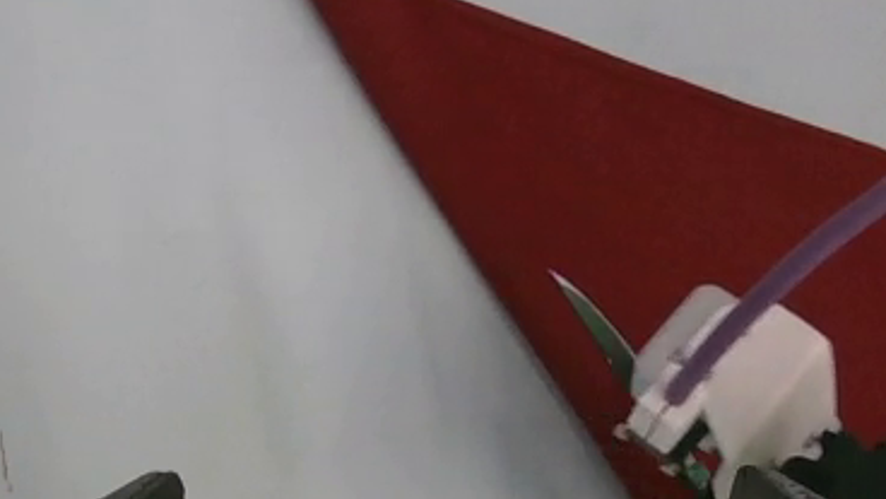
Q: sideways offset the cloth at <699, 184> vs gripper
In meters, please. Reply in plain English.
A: Best guess: 0.136 meters to the right.
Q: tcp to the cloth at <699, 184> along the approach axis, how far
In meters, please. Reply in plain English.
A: 0.324 meters along the approach axis.
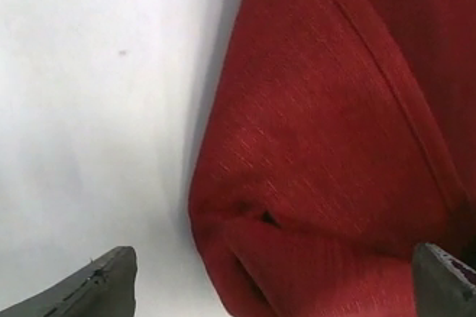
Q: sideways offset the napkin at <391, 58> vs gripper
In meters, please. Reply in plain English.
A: Best guess: 0.048 meters to the right.
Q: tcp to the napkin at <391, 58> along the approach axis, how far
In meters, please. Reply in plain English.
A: 0.107 meters along the approach axis.
